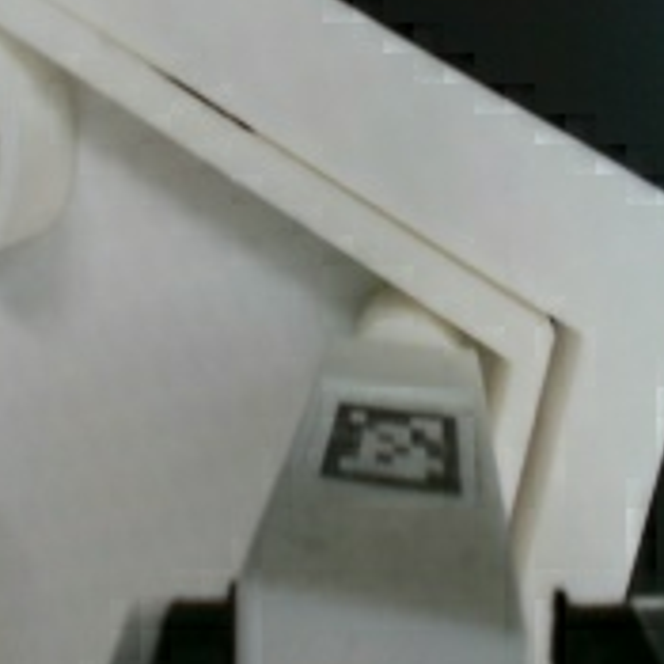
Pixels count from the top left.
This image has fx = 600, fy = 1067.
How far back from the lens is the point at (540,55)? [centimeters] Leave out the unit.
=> 14.1
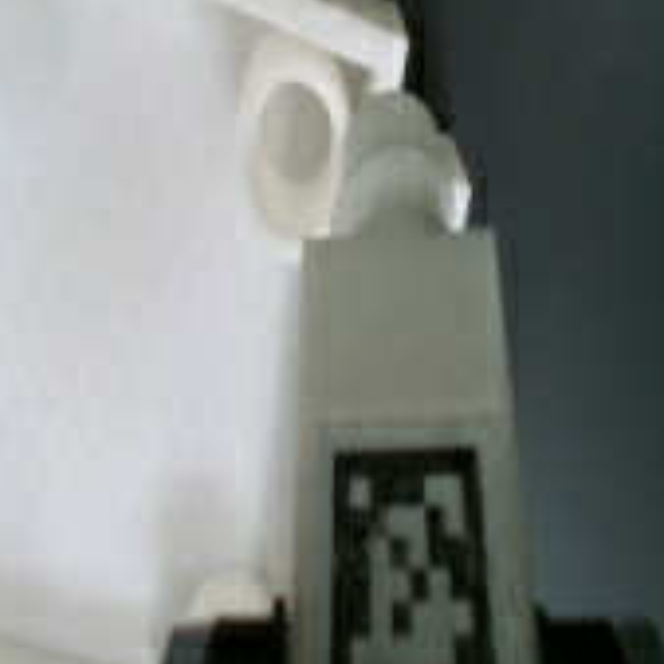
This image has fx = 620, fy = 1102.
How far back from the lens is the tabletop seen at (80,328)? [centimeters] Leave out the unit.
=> 20.6
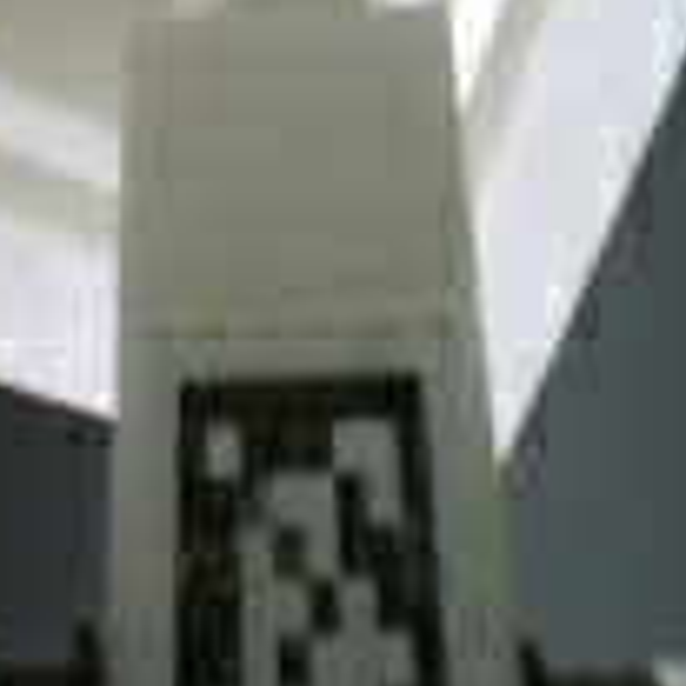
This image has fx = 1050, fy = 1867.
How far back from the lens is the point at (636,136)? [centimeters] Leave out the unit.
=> 15.1
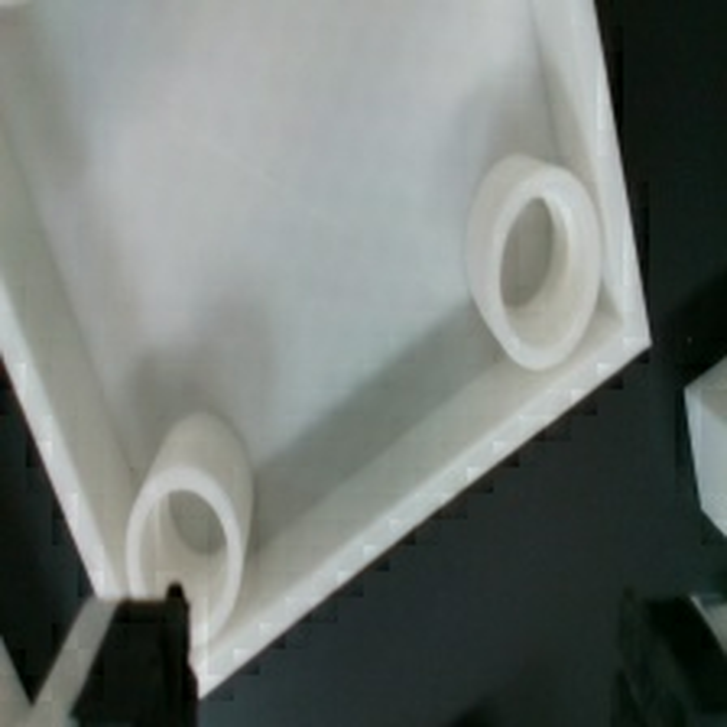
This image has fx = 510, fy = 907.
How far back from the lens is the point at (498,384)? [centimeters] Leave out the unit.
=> 16.6
